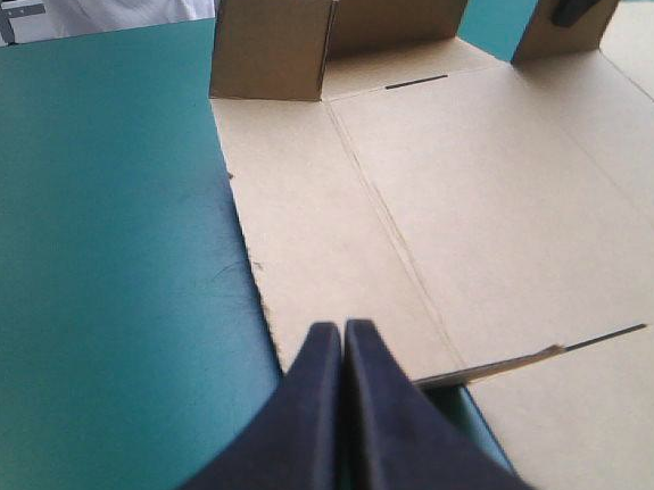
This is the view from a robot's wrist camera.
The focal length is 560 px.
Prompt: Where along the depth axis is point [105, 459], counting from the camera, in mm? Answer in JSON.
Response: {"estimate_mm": 287}

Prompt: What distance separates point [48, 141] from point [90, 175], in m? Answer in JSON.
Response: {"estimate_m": 0.077}

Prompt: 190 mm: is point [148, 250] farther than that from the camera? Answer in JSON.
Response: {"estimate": true}

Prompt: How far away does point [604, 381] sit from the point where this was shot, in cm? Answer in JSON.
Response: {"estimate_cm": 30.7}

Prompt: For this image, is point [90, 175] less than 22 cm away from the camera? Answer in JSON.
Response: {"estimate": false}

